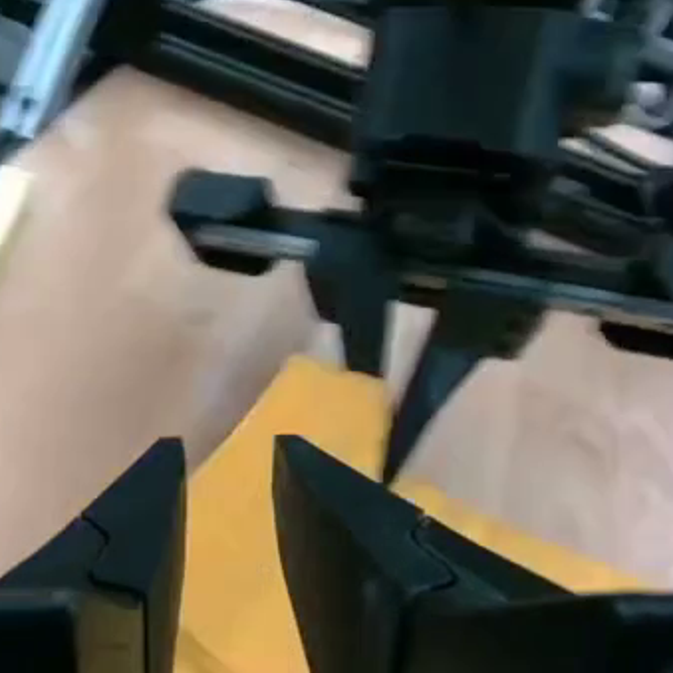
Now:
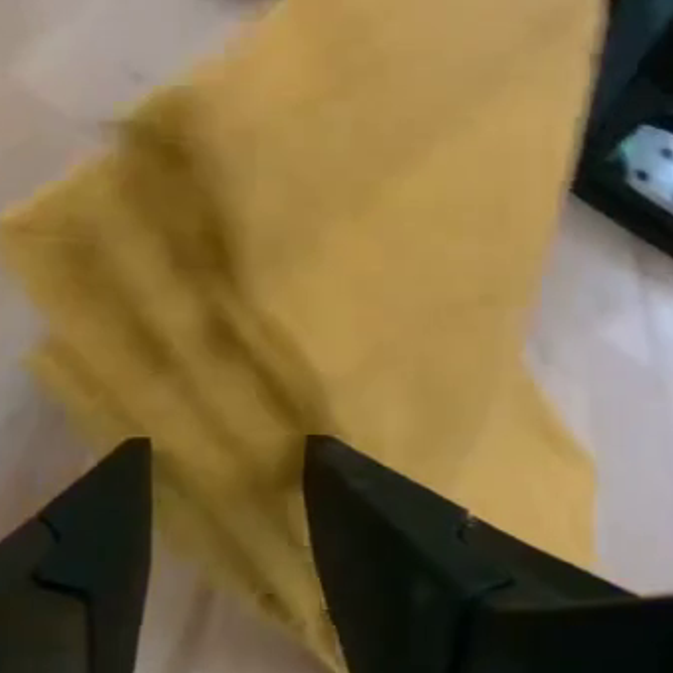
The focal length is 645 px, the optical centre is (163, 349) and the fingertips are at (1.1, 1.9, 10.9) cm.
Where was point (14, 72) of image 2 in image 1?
[125, 283]
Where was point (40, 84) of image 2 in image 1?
[146, 289]
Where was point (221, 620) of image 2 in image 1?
out of view
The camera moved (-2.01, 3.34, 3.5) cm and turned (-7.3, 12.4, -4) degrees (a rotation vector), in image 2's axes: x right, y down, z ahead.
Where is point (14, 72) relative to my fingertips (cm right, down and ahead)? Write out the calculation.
In image 1: (125, 283)
Lens distortion: small
Corrected for the turn = (125, 283) rotated by (7.3, -12.4, 4) degrees = (-14, 186)
Parallax in y = 186 − 72 = 114 px
Pixels from centre = 186 − 349 = -163 px
Depth = (focal length × move down − pixels from centre × move ahead) ÷ parallax = (645 × 3.34 − (-163) × 3.5) ÷ 114 = (2154.3 − (-570.5)) ÷ 114 = 2724.8 ÷ 114 = 23.9 cm
Right of the camera = (x − centre x) × depth ÷ focal length = (14 − 163) × 23.9 ÷ 645 = -5.5 cm
Down from the camera = (y − centre y) × depth ÷ focal length = (72 − 349) × 23.9 ÷ 645 = -10.3 cm
From the fingertips = (right, down, depth) − fingertips = (-5.5, -10.3, 23.9) − (1.1, 1.9, 10.9) = (-6.6, -12.2, 13.0) cm
Between the fingers? no
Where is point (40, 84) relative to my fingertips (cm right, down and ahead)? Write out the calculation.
In image 1: (146, 289)
Lens distortion: small
Corrected for the turn = (146, 289) rotated by (7.3, -12.4, 4) degrees = (9, 195)
Parallax in y = 195 − 84 = 111 px
Pixels from centre = 195 − 349 = -154 px
Depth = (focal length × move down − pixels from centre × move ahead) ÷ parallax = (645 × 3.34 − (-154) × 3.5) ÷ 111 = (2154.3 − (-539)) ÷ 111 = 2693.3 ÷ 111 = 24.3 cm
Right of the camera = (x − centre x) × depth ÷ focal length = (40 − 163) × 24.3 ÷ 645 = -4.6 cm
Down from the camera = (y − centre y) × depth ÷ focal length = (84 − 349) × 24.3 ÷ 645 = -10.0 cm
From the fingertips = (right, down, depth) − fingertips = (-4.6, -10.0, 24.3) − (1.1, 1.9, 10.9) = (-5.7, -11.9, 13.4) cm
Between the fingers? no
